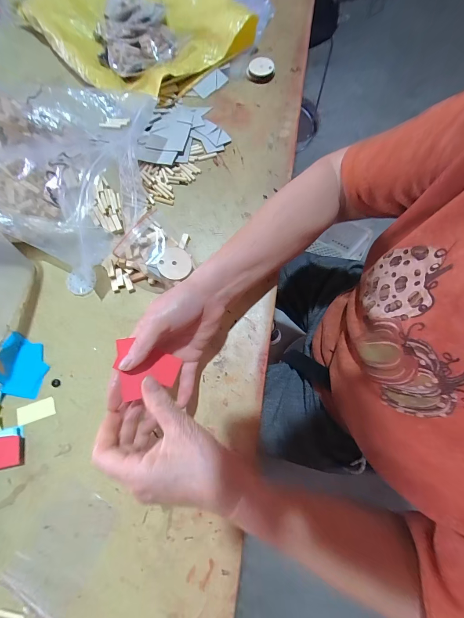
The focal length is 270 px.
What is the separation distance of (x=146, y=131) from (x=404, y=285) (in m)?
0.429

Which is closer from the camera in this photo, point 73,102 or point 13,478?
point 13,478

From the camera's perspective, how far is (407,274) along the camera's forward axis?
0.285m

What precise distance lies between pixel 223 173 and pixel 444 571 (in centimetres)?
50.4

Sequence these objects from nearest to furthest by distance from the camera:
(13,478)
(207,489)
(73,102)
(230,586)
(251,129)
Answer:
(207,489)
(230,586)
(13,478)
(73,102)
(251,129)

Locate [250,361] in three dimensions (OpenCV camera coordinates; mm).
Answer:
(23, 66, 334)

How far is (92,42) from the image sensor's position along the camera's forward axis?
1.526 feet

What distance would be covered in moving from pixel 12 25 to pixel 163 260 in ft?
1.979

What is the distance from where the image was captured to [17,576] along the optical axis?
0.284 meters

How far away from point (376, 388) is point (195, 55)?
24.09 inches

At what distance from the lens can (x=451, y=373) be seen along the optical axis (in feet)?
0.687

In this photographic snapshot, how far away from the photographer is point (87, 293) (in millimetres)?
369

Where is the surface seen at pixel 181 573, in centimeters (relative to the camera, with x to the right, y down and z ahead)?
(-5.3, 27.6, 27.9)

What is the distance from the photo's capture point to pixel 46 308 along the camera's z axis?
0.365 metres

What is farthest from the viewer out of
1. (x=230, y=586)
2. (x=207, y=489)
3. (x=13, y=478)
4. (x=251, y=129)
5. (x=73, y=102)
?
(x=251, y=129)

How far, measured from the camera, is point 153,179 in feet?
1.301

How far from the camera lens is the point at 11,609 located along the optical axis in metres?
0.276

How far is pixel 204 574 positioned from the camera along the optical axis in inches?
10.85

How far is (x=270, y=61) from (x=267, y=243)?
402 millimetres

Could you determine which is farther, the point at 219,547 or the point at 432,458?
the point at 219,547

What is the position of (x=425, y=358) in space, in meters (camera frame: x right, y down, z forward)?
(0.169, 0.043, 0.234)

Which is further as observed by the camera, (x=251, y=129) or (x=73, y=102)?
(x=251, y=129)

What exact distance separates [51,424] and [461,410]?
0.417m
